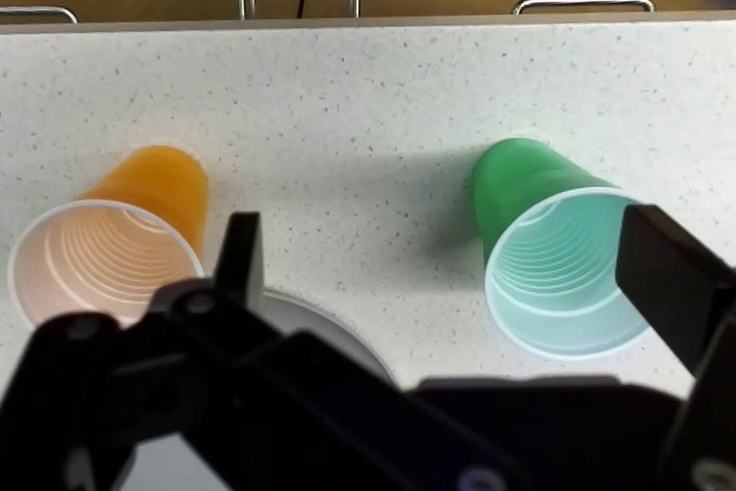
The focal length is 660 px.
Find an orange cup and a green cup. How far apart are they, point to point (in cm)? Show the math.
Orange cup: at (110, 246), depth ≈ 39.1 cm
Green cup: at (550, 196), depth ≈ 29.5 cm
Offset across the image ≈ 22.8 cm
Depth offset = 39.1 - 29.5 = 9.6 cm
Distance = √(offset across the image² + depth offset²) = √(22.8² + 9.6²) = 24.7 cm
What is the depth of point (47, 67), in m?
0.394
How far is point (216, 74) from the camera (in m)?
0.395
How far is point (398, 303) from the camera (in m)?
0.450
